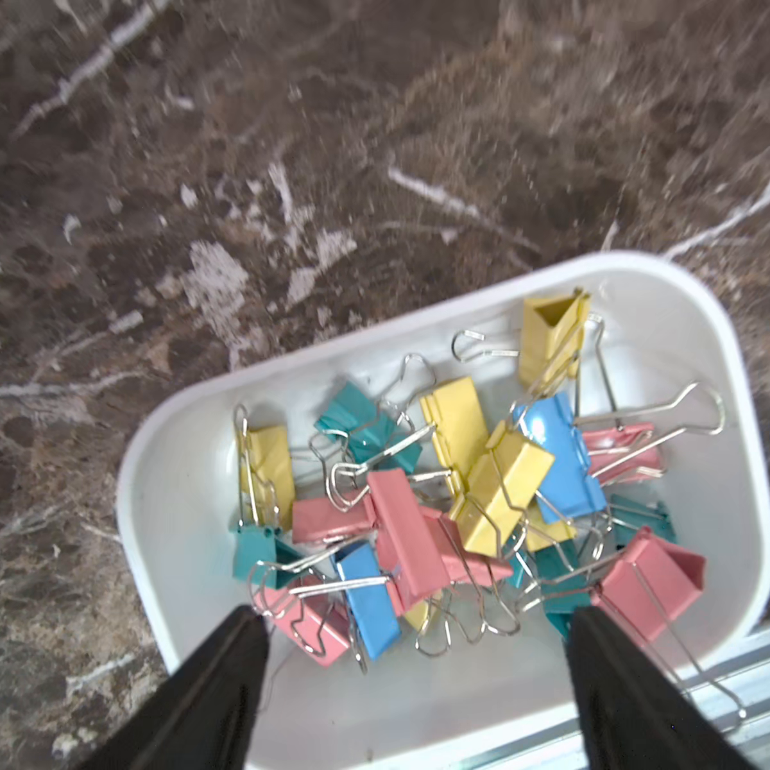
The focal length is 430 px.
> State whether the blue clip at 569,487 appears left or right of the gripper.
right
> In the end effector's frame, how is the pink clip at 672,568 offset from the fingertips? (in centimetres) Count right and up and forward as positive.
(9.9, -4.7, 5.7)
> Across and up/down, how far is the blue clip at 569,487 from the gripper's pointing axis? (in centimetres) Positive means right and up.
(6.7, -3.5)
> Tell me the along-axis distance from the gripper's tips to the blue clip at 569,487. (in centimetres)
8.6
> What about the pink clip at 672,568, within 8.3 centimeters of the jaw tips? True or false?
False
